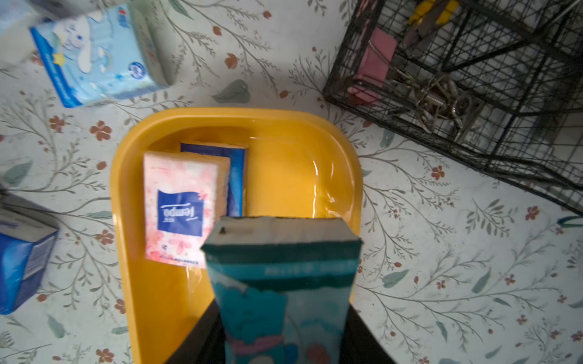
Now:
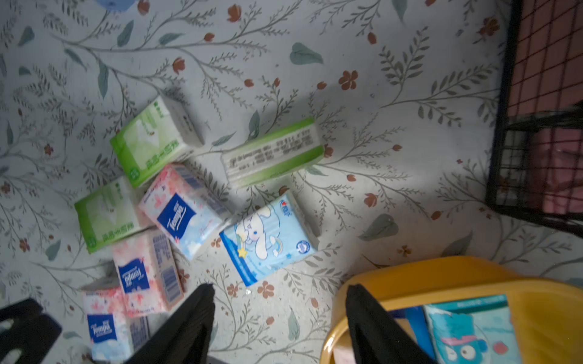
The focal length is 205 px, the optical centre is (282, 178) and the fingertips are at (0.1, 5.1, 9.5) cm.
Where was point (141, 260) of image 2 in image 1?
out of view
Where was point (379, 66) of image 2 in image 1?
out of view
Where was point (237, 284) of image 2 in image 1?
[64, 118]
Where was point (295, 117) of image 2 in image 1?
out of view
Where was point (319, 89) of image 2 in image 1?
out of view
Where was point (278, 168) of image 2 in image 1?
out of view
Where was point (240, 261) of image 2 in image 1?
[55, 69]
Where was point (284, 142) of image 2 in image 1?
out of view
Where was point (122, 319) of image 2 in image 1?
out of view
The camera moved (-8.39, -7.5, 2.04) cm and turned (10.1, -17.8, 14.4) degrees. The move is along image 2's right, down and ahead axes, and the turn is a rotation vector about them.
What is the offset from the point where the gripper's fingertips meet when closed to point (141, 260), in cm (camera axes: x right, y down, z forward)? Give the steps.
Match in image 1: out of view, so can't triangulate
Estimated depth ≈ 20.0 cm
Right of the camera ≈ -13.8 cm
Down from the camera ≈ 7.5 cm
Offset = (right, down, depth) − fingertips = (-13.8, 7.5, 20.0) − (0.1, 5.1, 9.5) = (-13.9, 2.4, 10.5) cm
Would the fingertips close on that exact spot? no
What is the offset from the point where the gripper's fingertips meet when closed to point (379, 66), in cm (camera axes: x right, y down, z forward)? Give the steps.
Match in image 1: out of view, so can't triangulate
Estimated depth ≈ 18.0 cm
Right of the camera ≈ 8.6 cm
Down from the camera ≈ -9.2 cm
Offset = (right, down, depth) − fingertips = (8.6, -9.2, 18.0) − (0.1, 5.1, 9.5) = (8.5, -14.3, 8.5) cm
Would the fingertips close on that exact spot? no
